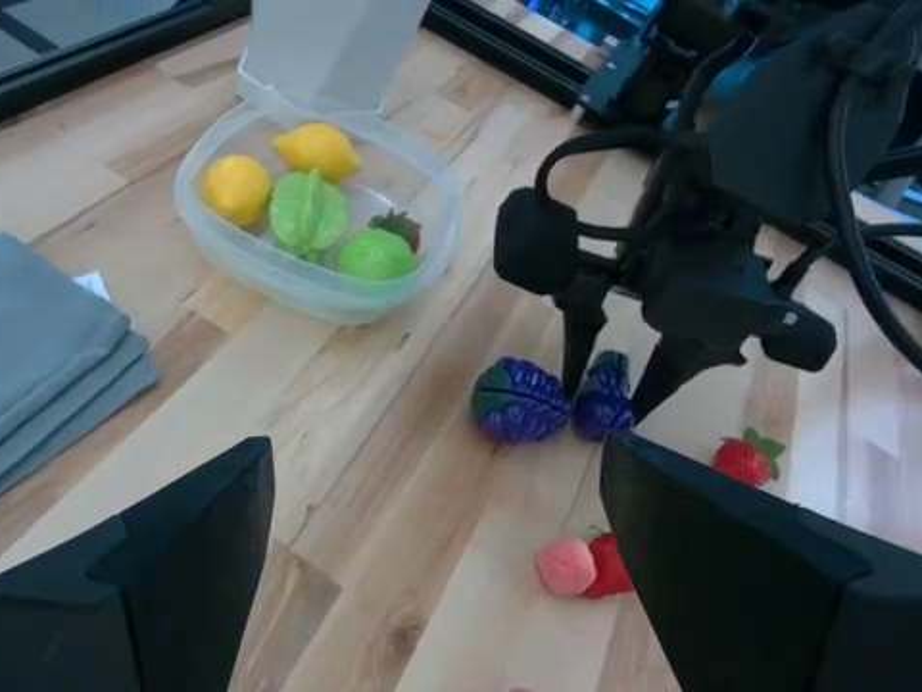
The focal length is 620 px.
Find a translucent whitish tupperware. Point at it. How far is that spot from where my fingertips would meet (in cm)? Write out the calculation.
Where the fingertips would meet: at (434, 461), depth ≈ 11.0 cm
Translucent whitish tupperware: at (402, 181), depth ≈ 50.3 cm
Forward = object depth - fingertip depth = 50.3 - 11.0 = 39.3 cm
Right of the fingertips ≈ 1.1 cm
Down from the fingertips ≈ -15.7 cm
Distance = sqrt(forward^2 + right^2 + down^2) = sqrt(39.3^2 + 1.1^2 + (-15.7)^2) = 42.3 cm
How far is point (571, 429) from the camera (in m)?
0.399
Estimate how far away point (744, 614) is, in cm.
6.9
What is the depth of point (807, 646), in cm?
6.1
